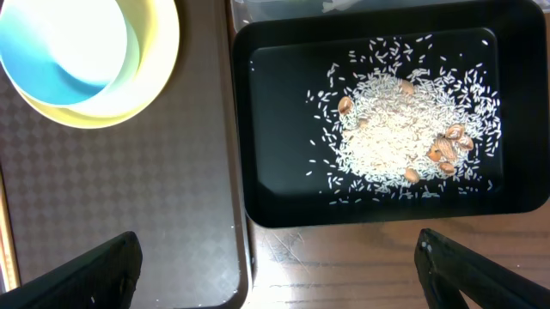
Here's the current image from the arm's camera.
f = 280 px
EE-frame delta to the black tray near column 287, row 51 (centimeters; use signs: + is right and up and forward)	1.4, 4.8, 23.1
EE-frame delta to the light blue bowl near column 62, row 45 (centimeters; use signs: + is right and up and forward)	-22.4, 5.3, 23.9
